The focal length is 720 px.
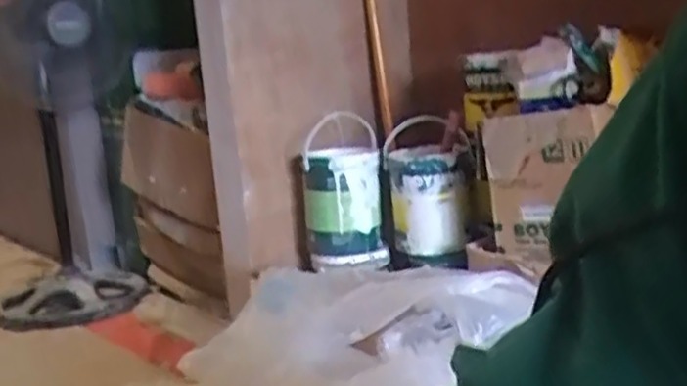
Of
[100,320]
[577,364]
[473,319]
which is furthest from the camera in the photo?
[100,320]

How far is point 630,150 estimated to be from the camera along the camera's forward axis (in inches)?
10.96

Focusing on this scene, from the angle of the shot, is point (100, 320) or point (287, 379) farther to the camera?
point (100, 320)

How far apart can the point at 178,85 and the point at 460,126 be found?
3.527 feet

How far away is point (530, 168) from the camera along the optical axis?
125.5cm

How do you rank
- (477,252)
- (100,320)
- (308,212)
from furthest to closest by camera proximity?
1. (100,320)
2. (308,212)
3. (477,252)

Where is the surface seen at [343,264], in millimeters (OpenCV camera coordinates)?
(1, 155, 1567)

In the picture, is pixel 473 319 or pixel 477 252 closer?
pixel 473 319

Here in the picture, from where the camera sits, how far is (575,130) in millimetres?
1160

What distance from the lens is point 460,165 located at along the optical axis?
4.848 feet

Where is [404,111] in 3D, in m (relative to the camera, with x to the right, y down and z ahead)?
(0.160, -0.214, 1.876)

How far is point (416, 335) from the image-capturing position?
3.739 ft

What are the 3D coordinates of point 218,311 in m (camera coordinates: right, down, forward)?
(-0.366, 0.346, 2.107)

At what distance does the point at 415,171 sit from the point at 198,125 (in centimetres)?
118.2

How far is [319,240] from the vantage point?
160.9cm

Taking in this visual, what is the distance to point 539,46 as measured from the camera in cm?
121.1

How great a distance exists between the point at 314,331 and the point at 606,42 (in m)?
0.660

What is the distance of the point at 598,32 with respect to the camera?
1163 mm

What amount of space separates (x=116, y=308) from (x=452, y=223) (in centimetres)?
100.5

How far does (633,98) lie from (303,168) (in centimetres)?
134.2

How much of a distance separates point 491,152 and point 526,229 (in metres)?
0.153

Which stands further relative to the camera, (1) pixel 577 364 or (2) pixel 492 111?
(2) pixel 492 111

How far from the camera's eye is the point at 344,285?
4.415 feet
